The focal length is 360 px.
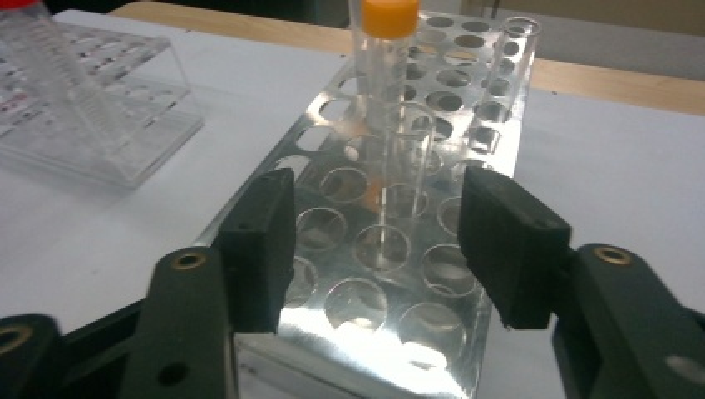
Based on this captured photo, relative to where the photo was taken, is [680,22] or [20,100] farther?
[680,22]

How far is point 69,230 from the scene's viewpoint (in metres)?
0.230

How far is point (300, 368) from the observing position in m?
0.106

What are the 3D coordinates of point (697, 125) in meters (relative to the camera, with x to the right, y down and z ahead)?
(0.268, -0.057, 0.279)

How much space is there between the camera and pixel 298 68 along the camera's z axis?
355 mm

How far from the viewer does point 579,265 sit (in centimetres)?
6.8

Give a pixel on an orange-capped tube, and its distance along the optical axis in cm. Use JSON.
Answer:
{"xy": [383, 75], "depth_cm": 14.5}

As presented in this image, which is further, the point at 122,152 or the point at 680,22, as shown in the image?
the point at 680,22

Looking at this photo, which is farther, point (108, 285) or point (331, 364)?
point (108, 285)

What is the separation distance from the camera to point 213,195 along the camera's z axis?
0.246 meters

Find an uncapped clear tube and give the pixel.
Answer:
(399, 188)

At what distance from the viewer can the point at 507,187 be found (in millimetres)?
86

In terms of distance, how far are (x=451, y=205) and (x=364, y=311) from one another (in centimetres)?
5.3

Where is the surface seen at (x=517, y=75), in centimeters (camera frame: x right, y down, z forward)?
(8.9, -6.6, 19.3)

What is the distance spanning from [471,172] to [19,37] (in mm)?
237

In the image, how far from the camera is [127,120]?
238 millimetres

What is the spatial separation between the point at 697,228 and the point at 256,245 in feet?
0.876

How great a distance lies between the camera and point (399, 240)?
4.91 inches

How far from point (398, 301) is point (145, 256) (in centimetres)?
17.2
